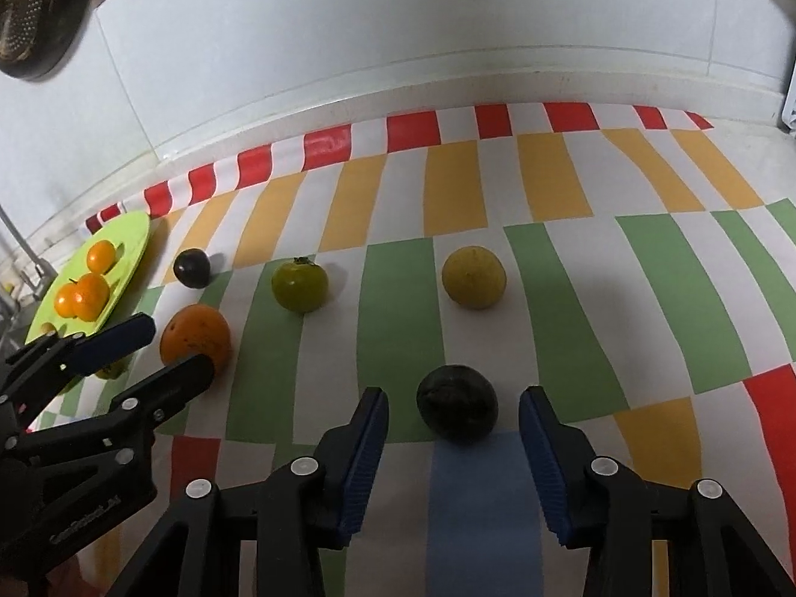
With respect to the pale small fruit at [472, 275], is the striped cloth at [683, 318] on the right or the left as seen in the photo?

right

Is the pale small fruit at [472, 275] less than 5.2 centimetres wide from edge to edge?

yes

